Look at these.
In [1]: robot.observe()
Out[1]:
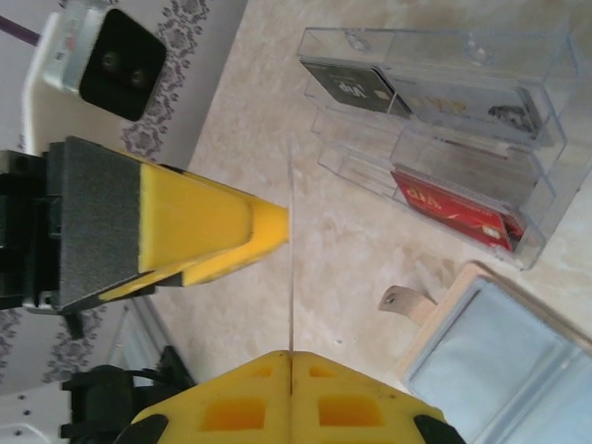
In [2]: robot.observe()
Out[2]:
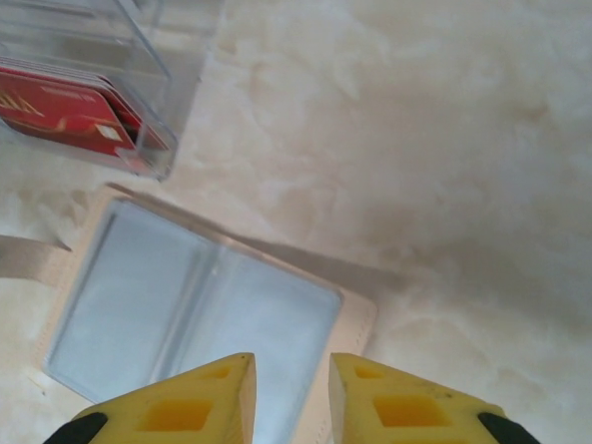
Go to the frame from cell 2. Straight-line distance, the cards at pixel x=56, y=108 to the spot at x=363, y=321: 17.2 cm.
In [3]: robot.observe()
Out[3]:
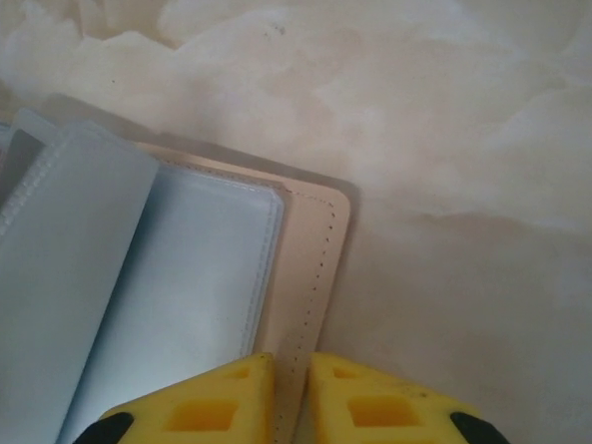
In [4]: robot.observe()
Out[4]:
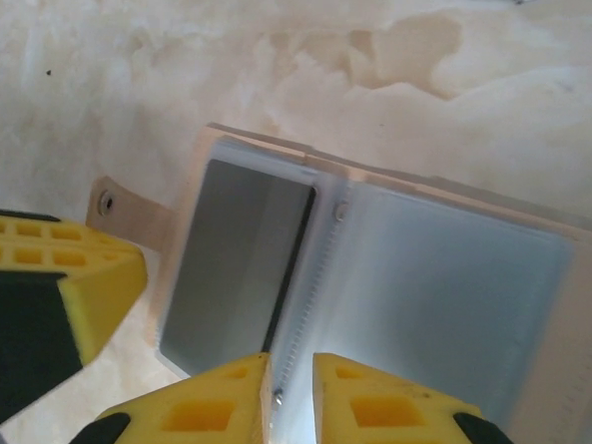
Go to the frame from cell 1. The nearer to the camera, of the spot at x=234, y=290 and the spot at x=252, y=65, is the spot at x=234, y=290.
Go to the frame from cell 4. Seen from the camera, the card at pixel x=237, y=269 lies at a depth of 15.1 cm.
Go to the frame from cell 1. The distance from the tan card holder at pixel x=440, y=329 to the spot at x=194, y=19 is 62.0 cm.
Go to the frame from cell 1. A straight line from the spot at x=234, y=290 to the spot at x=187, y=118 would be 36.0 cm long.
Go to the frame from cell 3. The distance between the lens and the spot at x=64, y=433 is 10.7 cm.
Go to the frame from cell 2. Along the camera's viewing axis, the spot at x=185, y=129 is 20.7 cm out.
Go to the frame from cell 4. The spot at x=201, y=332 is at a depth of 15.9 cm.
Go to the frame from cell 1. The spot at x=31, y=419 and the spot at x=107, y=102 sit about 36.7 cm from each other.
